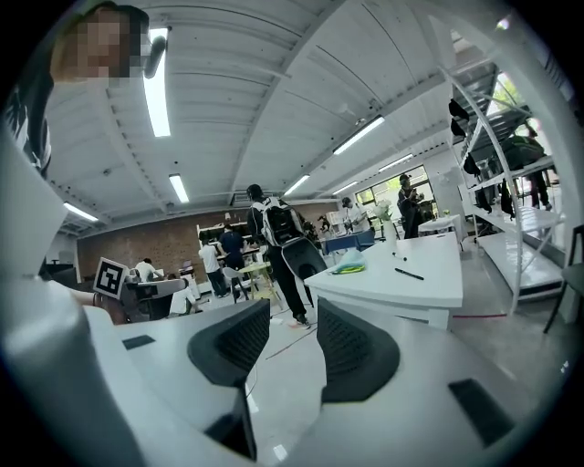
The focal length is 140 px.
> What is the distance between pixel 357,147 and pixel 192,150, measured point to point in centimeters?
368
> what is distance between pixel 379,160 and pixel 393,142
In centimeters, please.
73
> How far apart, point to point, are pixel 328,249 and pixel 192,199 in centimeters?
407
